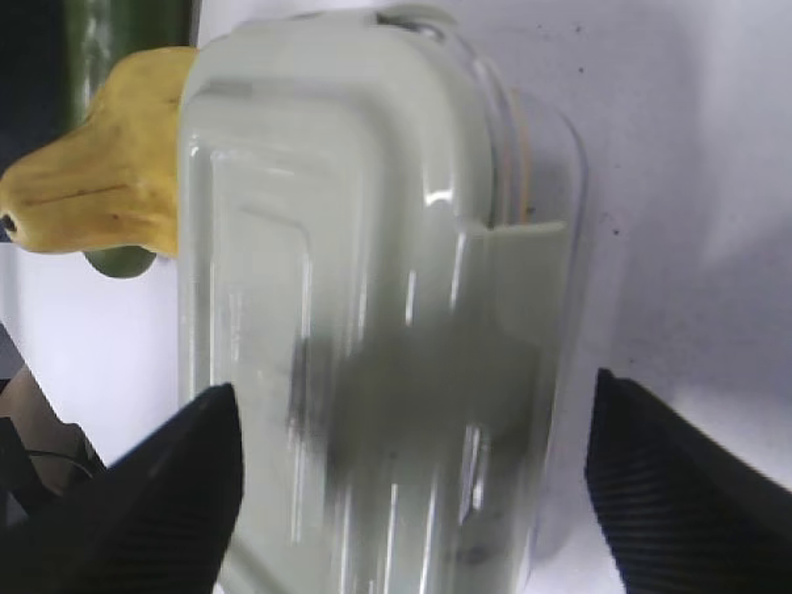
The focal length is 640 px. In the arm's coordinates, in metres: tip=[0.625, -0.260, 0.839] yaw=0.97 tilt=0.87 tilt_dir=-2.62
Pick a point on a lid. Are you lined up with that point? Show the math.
Lid: pixel (381, 329)
Where the gripper would land if lowered vertically: (417, 426)
Error right in the image ≈ 0.009 m (measured in the arm's xy plane; from this camera angle, the point appears left of the landing spot)
Error up in the image ≈ 0.022 m
Image right, in the arm's axes = (cos(yaw), sin(yaw)) = (cos(0.97), sin(0.97)) = (0.565, 0.825)
Image up, in the arm's axes = (-sin(yaw), cos(yaw)) = (-0.825, 0.565)
Move = error right × image right + error up × image up = 0.009 × (0.565, 0.825) + 0.022 × (-0.825, 0.565) = (-0.013, 0.020) m
Goal = tip + move = (0.625, -0.260) + (-0.013, 0.020) = (0.612, -0.240) m
Distance to move = √((-0.013)² + 0.020²) = 0.024 m
Lined up (within 0.02 m)? 0.024 ≥ 0.02, so no
